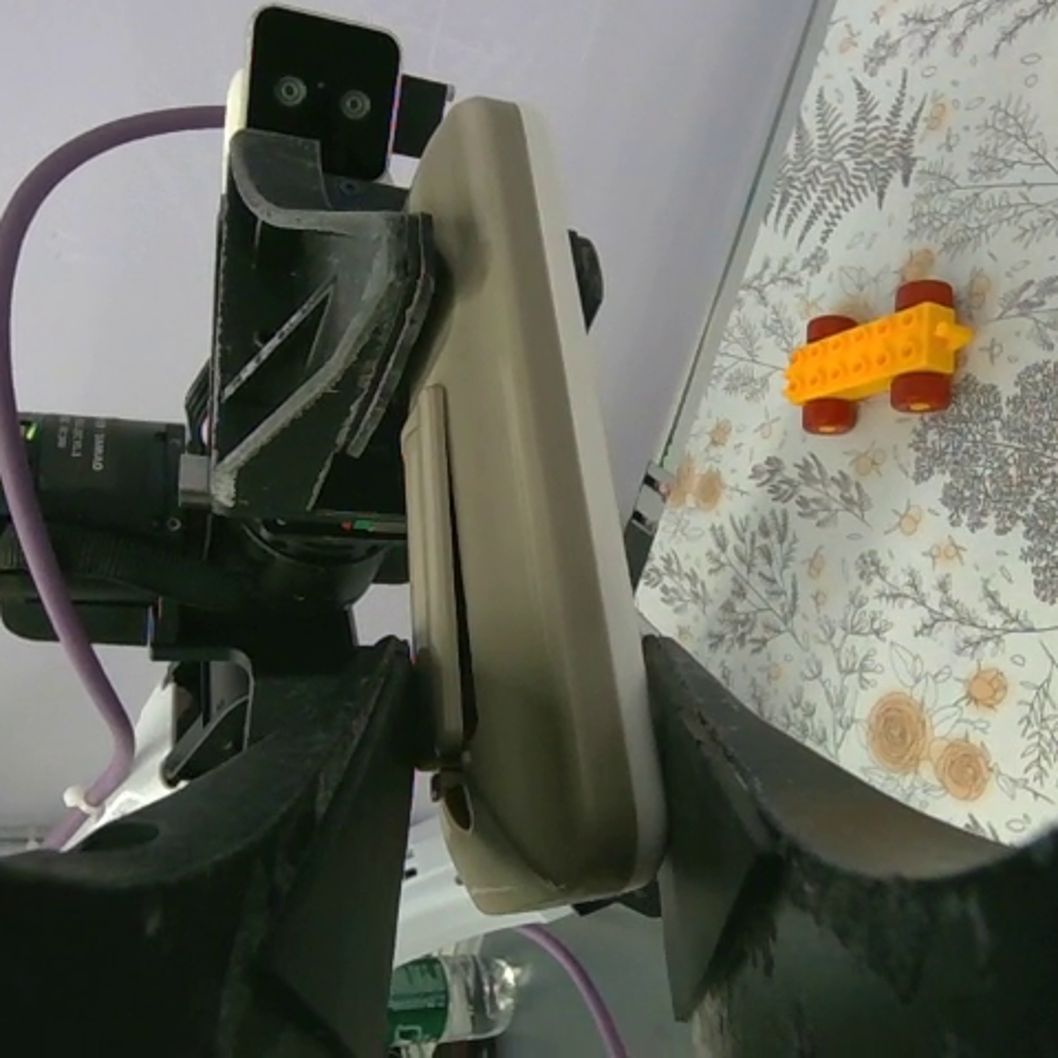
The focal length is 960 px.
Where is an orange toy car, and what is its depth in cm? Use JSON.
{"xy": [889, 353], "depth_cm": 46.6}
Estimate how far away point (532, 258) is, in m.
0.147
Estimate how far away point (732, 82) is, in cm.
68.2
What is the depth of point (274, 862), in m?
0.064
